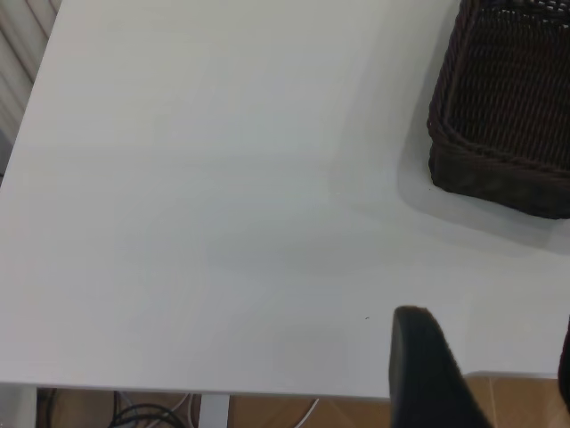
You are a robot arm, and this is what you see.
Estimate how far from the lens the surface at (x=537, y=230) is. 0.522 metres
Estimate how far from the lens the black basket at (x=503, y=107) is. 0.566 metres
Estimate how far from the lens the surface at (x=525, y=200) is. 0.504 metres
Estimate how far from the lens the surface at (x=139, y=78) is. 0.598 metres
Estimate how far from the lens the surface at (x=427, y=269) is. 0.502 metres
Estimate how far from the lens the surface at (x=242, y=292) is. 0.487 metres
